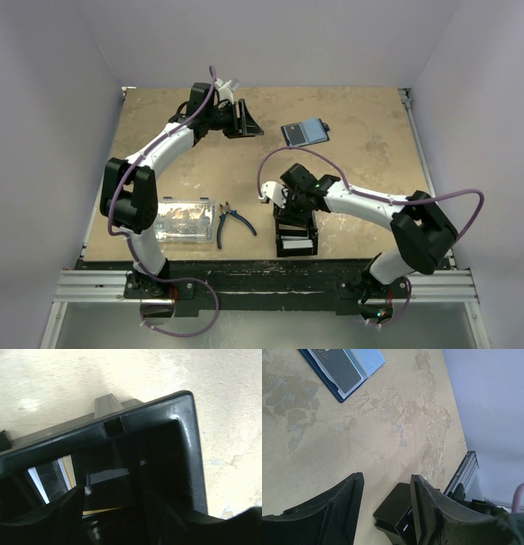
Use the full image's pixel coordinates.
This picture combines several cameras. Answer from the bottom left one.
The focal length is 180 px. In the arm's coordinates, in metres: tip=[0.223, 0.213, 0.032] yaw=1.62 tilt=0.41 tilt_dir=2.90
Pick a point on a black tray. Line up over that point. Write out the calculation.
Black tray: at (136, 414)
Spot straight below the gripper: (110, 482)
Error right in the picture ~ 0.004 m
Error up in the picture ~ 0.073 m
Picture right, in the arm's axes = (cos(yaw), sin(yaw)) = (cos(1.62), sin(1.62)) = (-0.049, 0.999)
Picture up, in the arm's axes = (-sin(yaw), cos(yaw)) = (-0.999, -0.049)
Move = error right * picture right + error up * picture up = 0.004 * (-0.049, 0.999) + 0.073 * (-0.999, -0.049) = (-0.073, 0.000) m
Target = tip + move = (0.223, 0.213) + (-0.073, 0.000) = (0.150, 0.213) m
Distance to move = sqrt((-0.073)**2 + 0.000**2) = 0.073 m
Lined up to begin with (within 0.02 m)? 0.073 >= 0.02, so no
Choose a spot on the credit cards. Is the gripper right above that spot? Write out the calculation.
Credit cards: at (38, 479)
Spot straight below the gripper: (110, 482)
Error right in the picture ~ -0.063 m
Error up in the picture ~ 0.006 m
Picture right, in the arm's axes = (cos(yaw), sin(yaw)) = (cos(1.62), sin(1.62)) = (-0.049, 0.999)
Picture up, in the arm's axes = (-sin(yaw), cos(yaw)) = (-0.999, -0.049)
Move = error right * picture right + error up * picture up = -0.063 * (-0.049, 0.999) + 0.006 * (-0.999, -0.049) = (-0.003, -0.063) m
Target = tip + move = (0.223, 0.213) + (-0.003, -0.063) = (0.220, 0.150) m
Distance to move = sqrt((-0.003)**2 + (-0.063)**2) = 0.063 m
Lined up (within 0.02 m)? 0.063 >= 0.02, so no
